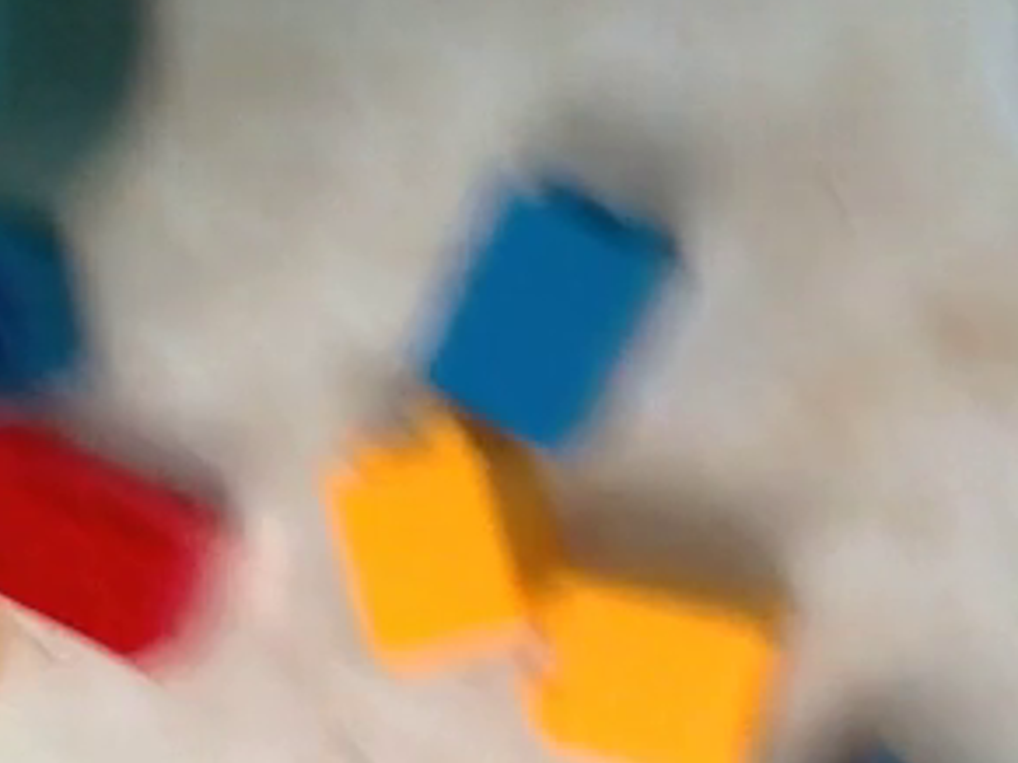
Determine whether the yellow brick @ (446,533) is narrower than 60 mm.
Yep
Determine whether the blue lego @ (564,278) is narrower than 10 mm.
Nope
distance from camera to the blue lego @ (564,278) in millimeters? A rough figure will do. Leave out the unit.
239
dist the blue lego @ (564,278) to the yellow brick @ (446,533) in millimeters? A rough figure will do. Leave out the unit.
51
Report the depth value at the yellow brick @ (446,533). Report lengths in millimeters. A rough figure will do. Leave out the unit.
251
